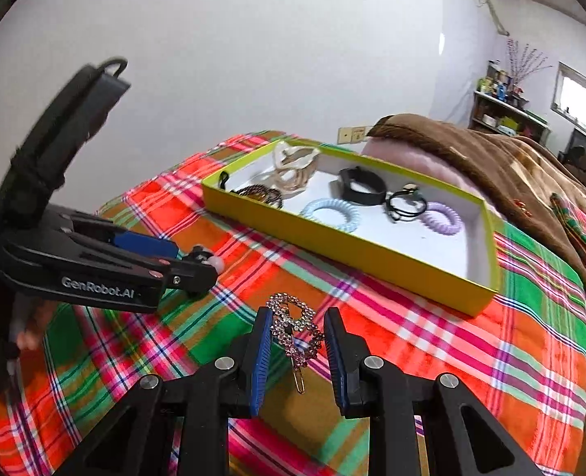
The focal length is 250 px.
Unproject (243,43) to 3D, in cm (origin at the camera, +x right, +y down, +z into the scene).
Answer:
(-18.6, -72.9, 71.7)

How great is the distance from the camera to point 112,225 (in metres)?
0.155

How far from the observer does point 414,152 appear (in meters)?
0.443

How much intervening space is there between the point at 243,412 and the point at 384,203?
9.84 inches

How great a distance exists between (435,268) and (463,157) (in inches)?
14.83

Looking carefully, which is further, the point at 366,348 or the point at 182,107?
the point at 182,107

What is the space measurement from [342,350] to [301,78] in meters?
1.103

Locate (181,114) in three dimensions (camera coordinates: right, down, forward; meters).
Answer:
(-0.410, -0.463, 0.782)

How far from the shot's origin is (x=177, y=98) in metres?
0.736

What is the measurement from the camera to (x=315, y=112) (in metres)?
1.054

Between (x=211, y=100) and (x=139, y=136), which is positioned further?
(x=211, y=100)

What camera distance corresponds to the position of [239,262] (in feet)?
0.659

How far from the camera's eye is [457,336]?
5.63 inches

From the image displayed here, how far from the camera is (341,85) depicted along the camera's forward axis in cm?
101.6

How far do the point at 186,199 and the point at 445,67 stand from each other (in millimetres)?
1879

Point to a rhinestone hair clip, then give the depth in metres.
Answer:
(296, 331), 0.126 metres

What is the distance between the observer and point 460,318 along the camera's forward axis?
15.3 centimetres
